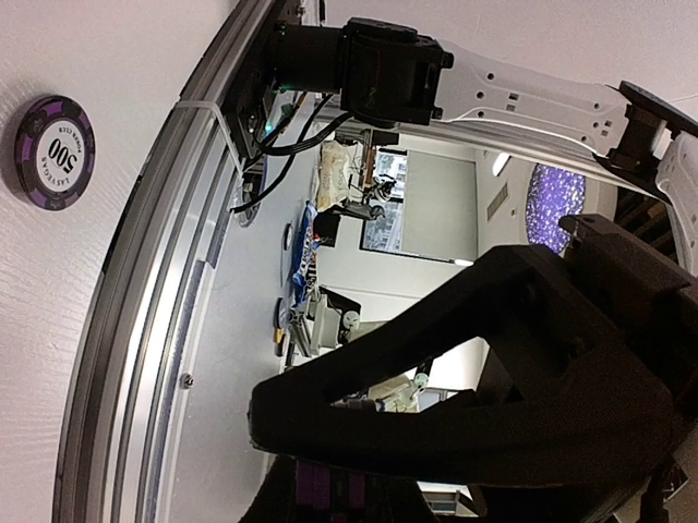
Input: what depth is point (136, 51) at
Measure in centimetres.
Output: 14.3
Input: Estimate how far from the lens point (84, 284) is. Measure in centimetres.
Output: 14.1
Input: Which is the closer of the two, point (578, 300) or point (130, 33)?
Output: point (578, 300)
